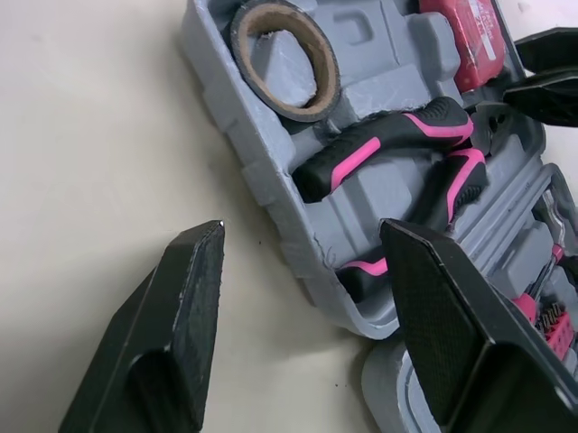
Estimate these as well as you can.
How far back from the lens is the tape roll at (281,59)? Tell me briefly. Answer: Around 11.2 centimetres.
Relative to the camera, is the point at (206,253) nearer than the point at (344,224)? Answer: Yes
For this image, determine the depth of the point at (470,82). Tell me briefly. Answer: About 17.3 centimetres from the camera.
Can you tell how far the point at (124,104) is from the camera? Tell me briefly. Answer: Maybe 9.9 centimetres.
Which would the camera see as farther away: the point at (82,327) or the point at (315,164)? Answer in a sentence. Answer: The point at (315,164) is farther.
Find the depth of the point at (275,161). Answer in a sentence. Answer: It's roughly 10.0 centimetres from the lens.
